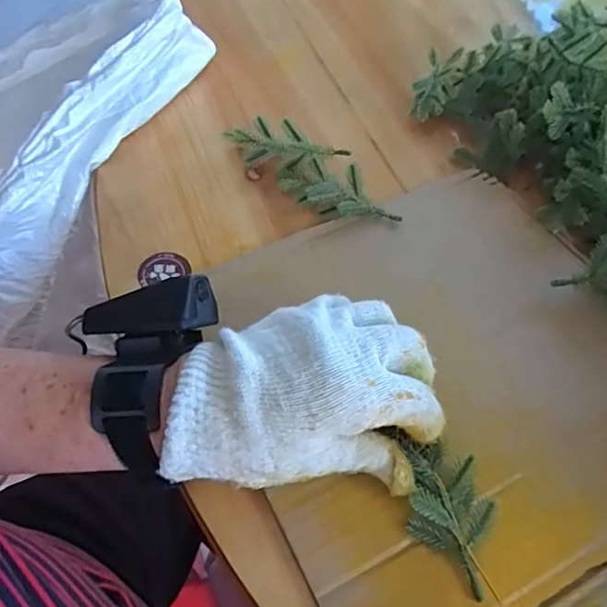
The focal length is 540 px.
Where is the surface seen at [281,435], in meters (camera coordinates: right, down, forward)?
(-0.010, 0.059, 0.239)

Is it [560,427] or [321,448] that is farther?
[560,427]

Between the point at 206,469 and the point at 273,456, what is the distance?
0.033 metres

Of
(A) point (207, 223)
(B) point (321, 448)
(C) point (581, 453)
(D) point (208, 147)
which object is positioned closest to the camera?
(B) point (321, 448)

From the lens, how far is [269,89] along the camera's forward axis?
0.474 metres

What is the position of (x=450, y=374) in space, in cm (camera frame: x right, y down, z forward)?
(8.7, 4.2, 32.0)

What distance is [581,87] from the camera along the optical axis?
1.289 ft

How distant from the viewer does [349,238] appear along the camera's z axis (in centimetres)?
37.4

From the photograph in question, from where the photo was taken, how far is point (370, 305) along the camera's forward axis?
11.36 inches

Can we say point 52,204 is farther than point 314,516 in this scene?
Yes

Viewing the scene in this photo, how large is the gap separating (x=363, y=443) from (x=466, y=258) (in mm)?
159

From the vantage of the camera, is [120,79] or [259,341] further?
[120,79]

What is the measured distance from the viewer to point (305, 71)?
1.573 ft

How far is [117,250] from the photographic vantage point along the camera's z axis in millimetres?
369

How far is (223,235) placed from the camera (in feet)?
1.257

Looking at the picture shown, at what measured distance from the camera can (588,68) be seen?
0.398m

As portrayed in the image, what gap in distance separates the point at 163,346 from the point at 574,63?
361 mm

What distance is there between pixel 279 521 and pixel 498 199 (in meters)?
0.269

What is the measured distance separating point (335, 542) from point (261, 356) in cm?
10.2

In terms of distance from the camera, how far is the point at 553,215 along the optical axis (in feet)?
1.232

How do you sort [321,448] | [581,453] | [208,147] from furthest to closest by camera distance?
1. [208,147]
2. [581,453]
3. [321,448]

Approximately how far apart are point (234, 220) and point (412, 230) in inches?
4.99

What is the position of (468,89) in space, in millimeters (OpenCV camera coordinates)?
(134, -174, 447)
